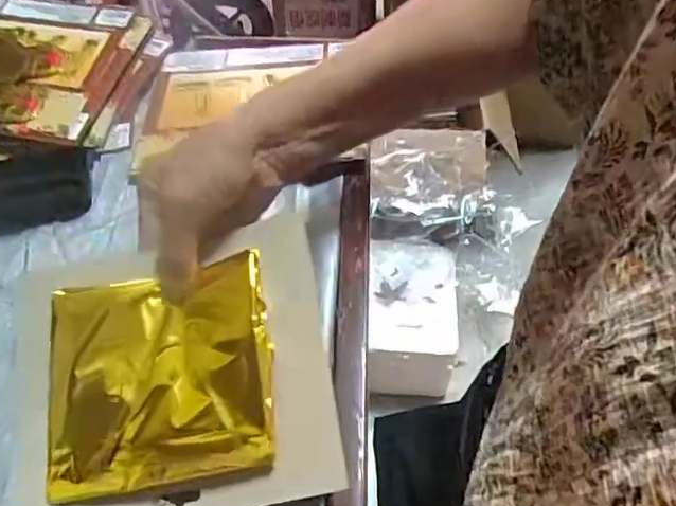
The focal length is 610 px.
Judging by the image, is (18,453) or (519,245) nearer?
(18,453)

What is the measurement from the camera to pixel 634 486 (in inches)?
8.85

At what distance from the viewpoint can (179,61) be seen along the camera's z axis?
572 millimetres

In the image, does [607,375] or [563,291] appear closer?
[607,375]

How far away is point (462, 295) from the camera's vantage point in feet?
4.19

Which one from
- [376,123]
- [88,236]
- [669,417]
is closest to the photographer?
[669,417]

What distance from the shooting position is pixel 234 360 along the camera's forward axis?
0.34 metres

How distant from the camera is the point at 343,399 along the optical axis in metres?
0.36

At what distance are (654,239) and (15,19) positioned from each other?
0.59 metres

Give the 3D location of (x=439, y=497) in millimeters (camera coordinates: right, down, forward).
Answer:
(90, 218, 541)

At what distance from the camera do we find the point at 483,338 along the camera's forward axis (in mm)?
1191

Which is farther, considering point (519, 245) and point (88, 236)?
point (519, 245)

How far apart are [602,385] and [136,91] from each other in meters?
0.47

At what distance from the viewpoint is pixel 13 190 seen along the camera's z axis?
490 mm

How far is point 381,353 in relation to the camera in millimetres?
1025

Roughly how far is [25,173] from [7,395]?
0.639 ft

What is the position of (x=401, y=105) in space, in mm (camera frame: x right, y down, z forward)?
(42, -98, 406)

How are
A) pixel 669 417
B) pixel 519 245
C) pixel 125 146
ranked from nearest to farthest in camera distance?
1. pixel 669 417
2. pixel 125 146
3. pixel 519 245

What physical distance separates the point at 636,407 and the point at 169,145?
40.6cm

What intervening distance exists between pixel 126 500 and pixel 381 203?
32.28 inches

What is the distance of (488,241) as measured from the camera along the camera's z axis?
3.634ft

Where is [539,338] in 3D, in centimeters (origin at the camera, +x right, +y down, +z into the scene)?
(11.9, 5.0, 35.8)

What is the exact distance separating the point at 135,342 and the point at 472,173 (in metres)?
0.88
